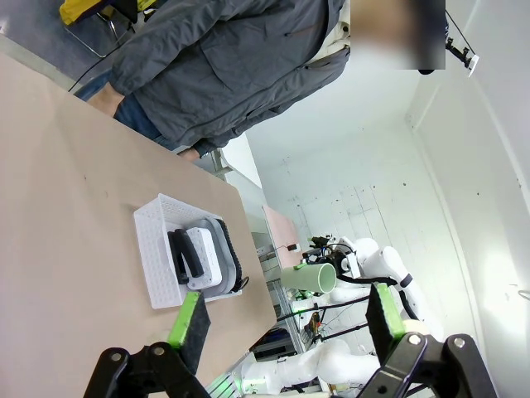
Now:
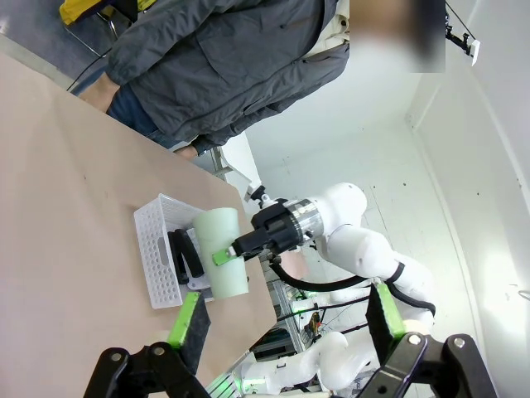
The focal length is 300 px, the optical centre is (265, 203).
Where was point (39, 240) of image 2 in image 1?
[39, 240]
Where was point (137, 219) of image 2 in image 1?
[137, 219]
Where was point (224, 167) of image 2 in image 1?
[224, 167]
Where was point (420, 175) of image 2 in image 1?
[420, 175]
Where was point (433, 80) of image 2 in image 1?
[433, 80]
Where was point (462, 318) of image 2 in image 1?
[462, 318]
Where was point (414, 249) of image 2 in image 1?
[414, 249]
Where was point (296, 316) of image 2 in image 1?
[296, 316]
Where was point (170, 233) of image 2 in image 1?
[170, 233]
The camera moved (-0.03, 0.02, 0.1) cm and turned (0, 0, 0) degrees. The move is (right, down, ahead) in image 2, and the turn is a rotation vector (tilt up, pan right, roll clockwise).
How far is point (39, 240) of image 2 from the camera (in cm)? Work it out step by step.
Same point in image 1: (39, 240)
Lens distortion: too large to triangulate
Estimated depth ≈ 32.0 cm
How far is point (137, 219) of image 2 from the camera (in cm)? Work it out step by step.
Same point in image 1: (137, 219)
Lens distortion: too large to triangulate
Estimated depth ≈ 54.7 cm
